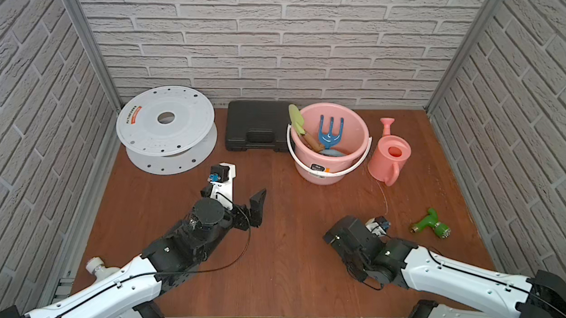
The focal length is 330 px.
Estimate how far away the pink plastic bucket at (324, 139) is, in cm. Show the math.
Edge pixels: (295, 168), (354, 110)
Actual size ~ 24.7 cm
Size in the image = sqrt((354 - 295)**2 + (168 - 110)**2) = 83 px
Depth = focal length * actual size / size in the image = 330 * 24.7 / 83 = 98.2 cm
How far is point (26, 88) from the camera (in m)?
0.769
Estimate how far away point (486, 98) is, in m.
0.979
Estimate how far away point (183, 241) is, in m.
0.588
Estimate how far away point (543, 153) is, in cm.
77.2
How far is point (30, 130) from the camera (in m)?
0.788
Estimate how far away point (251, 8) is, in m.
0.966
